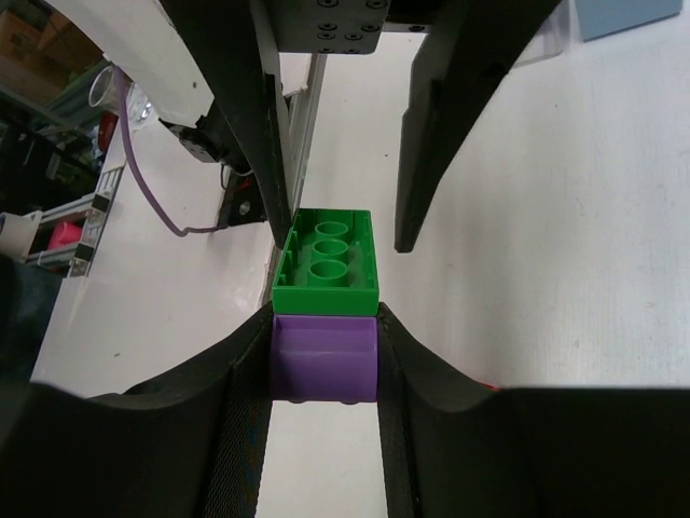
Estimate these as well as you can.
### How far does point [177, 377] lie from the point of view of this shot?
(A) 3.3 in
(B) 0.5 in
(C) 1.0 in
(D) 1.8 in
A

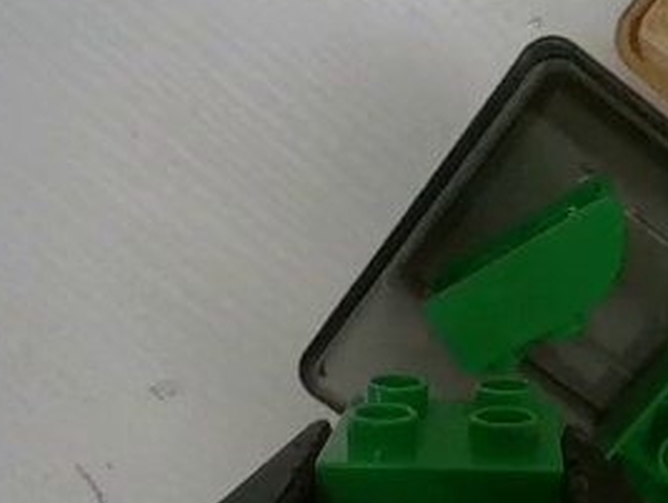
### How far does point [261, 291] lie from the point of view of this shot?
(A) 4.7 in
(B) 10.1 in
B

